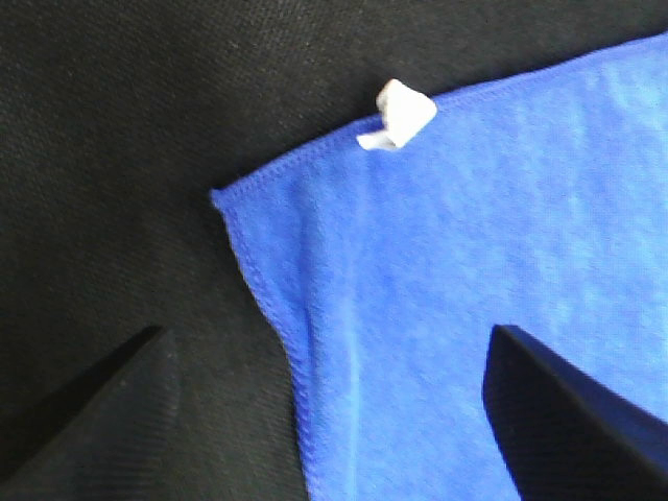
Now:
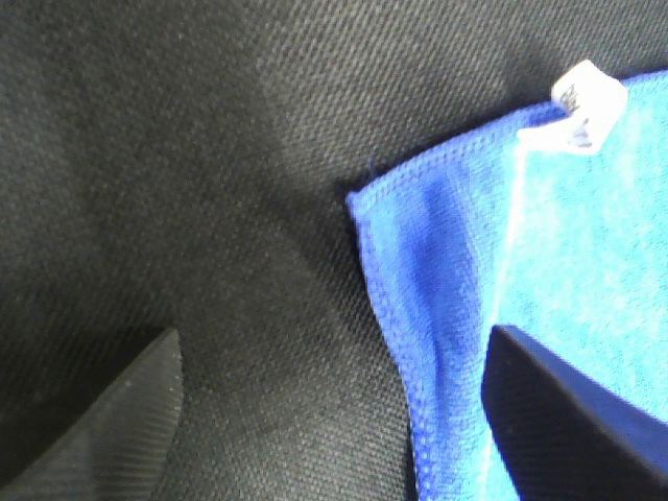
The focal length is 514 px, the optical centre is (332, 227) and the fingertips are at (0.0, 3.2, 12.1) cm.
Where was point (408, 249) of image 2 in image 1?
[274, 233]
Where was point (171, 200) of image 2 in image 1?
[69, 202]
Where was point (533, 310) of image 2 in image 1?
[392, 283]
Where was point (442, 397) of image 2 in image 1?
[312, 354]
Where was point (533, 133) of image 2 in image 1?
[370, 138]
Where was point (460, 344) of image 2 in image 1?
[321, 309]
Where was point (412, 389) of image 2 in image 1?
[291, 351]
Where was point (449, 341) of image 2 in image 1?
[312, 308]
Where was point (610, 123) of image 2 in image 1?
[415, 126]
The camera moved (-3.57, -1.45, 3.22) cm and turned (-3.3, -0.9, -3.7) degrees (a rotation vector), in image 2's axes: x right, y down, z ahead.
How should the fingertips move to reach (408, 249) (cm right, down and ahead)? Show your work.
In image 1: (274, 233)
Lens distortion: small
Corrected for the turn = (274, 233) rotated by (3.3, 0.9, 3.7) degrees = (283, 200)
Shift in x = 283 - 408 = -125 px
Pixels from centre = 283 - 332 = -49 px
Depth = (focal length × move right - pixels from centre × move ahead) / shift = (514 × (-3.57) - (-49) × 3.22) / (-125) = (-1834.98 - (-157.78)) / (-125) = -1677.2 / (-125) = 13.4 cm
Right of the camera = (x - centre x) × depth / focal length = (408 - 332) × 13.4 / 514 = 2.0 cm
Down from the camera = (y - centre y) × depth / focal length = (249 - 227) × 13.4 / 514 = 0.6 cm
Offset = (right, down, depth) - fingertips = (2.0, 0.6, 13.4) - (0.0, 3.2, 12.1) = (2.0, -2.6, 1.3) cm
Between the fingers? no
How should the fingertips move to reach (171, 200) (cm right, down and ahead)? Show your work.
In image 1: (69, 202)
Lens distortion: small
Corrected for the turn = (69, 202) rotated by (3.3, 0.9, 3.7) degrees = (81, 156)
Shift in x = 81 - 171 = -90 px
Pixels from centre = 81 - 332 = -251 px
Depth = (focal length × move right - pixels from centre × move ahead) / shift = (514 × (-3.57) - (-251) × 3.22) / (-90) = (-1834.98 - (-808.22)) / (-90) = -1026.76 / (-90) = 11.4 cm
Right of the camera = (x - centre x) × depth / focal length = (171 - 332) × 11.4 / 514 = -3.6 cm
Down from the camera = (y - centre y) × depth / focal length = (200 - 227) × 11.4 / 514 = -0.6 cm
Offset = (right, down, depth) - fingertips = (-3.6, -0.6, 11.4) - (0.0, 3.2, 12.1) = (-3.6, -3.8, -0.7) cm
Between the fingers? no
